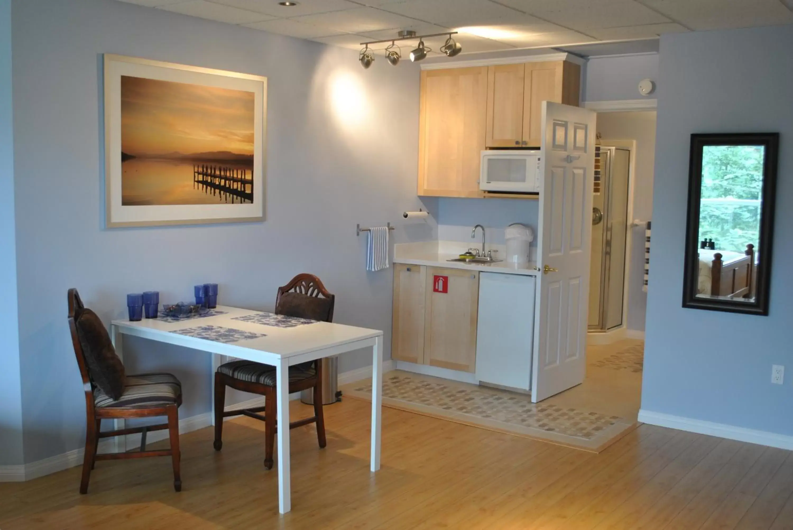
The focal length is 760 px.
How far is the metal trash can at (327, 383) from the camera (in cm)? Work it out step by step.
Opposite edges: (324, 358), (324, 405)
Physical size ≈ 31.4 cm
Size in pixels = 405 - 358 = 47 px
Distance = focal length · physical size / size in pixels = 760 · 31.4 / 47 = 507.7 cm
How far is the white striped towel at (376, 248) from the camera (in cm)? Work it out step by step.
Opposite edges: (378, 226), (377, 271)
Physical size ≈ 33.1 cm
Size in pixels = √((378 - 377)² + (271 - 226)²) = 45 px
Distance = focal length · physical size / size in pixels = 760 · 33.1 / 45 = 559.0 cm
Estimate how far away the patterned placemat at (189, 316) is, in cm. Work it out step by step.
Opposite edges: (157, 317), (228, 313)
Physical size ≈ 37.9 cm
Size in pixels = √((228 - 157)² + (317 - 313)²) = 71 px
Distance = focal length · physical size / size in pixels = 760 · 37.9 / 71 = 405.7 cm
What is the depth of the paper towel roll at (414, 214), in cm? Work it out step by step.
Opposite edges: (402, 214), (429, 214)
Physical size ≈ 21.1 cm
Size in pixels = 429 - 402 = 27 px
Distance = focal length · physical size / size in pixels = 760 · 21.1 / 27 = 593.9 cm
